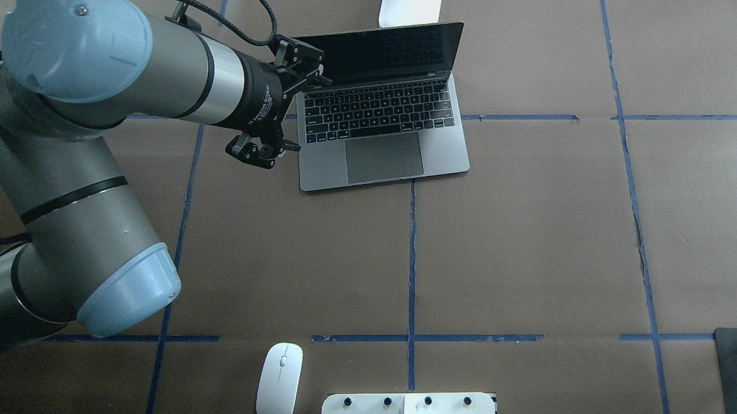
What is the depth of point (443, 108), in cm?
89.3
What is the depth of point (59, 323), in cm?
37.8
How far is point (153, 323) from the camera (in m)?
0.761
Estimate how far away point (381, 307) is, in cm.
77.3
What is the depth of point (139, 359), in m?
0.738
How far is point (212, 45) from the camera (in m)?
0.391
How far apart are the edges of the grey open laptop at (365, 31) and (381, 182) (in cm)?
30.4
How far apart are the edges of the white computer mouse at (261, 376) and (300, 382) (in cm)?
5.8
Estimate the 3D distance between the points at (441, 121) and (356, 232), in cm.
26.2
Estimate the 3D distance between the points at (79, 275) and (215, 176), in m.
0.531
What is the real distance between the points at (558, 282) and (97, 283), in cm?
65.3
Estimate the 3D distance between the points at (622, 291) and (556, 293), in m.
0.112
